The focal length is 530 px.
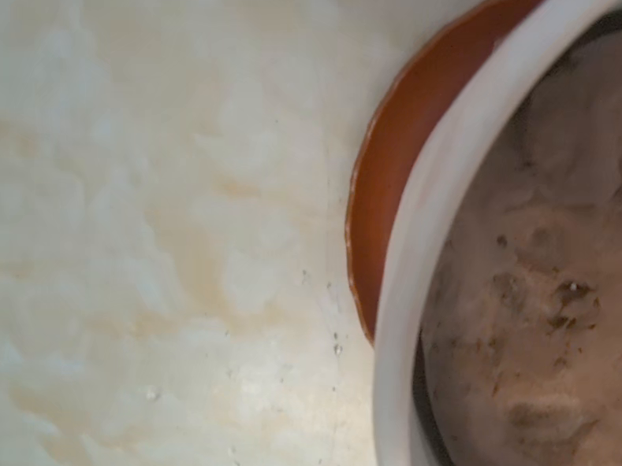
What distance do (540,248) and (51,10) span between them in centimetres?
22.0

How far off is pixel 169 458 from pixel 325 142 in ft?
0.557

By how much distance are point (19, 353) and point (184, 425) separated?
75 mm

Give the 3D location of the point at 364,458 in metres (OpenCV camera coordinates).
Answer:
(0.028, 0.116, 0.288)

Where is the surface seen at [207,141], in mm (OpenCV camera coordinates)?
(-40, -36, 271)

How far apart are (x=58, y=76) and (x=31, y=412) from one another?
0.475ft

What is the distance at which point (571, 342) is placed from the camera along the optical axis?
145 mm

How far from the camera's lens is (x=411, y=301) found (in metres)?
0.099

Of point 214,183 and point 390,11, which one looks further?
point 214,183

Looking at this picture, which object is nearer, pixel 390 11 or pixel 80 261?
pixel 390 11

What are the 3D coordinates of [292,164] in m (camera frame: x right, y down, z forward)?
(-0.006, -0.029, 0.268)

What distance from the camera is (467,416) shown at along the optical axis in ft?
0.511

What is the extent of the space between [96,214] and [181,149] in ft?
0.152

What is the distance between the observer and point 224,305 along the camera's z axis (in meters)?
0.284

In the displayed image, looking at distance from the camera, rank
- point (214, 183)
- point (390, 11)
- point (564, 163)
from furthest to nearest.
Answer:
point (214, 183) > point (390, 11) > point (564, 163)

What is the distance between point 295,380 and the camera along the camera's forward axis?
0.286 meters

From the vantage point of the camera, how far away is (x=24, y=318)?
0.970ft

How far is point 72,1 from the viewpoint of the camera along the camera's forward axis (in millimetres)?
269

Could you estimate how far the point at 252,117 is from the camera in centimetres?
26.7

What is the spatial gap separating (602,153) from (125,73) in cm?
20.6

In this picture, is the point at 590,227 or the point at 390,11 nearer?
the point at 590,227

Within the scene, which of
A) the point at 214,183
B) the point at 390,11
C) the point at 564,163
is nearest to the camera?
the point at 564,163

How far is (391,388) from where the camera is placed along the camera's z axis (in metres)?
0.103
